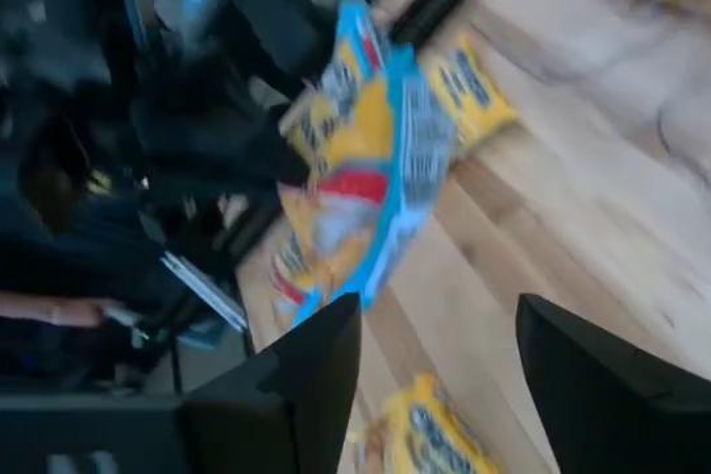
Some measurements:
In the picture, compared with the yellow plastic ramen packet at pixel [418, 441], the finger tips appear higher.
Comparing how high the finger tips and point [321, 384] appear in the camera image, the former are higher.
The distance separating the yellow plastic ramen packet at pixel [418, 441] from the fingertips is 10.9 in.
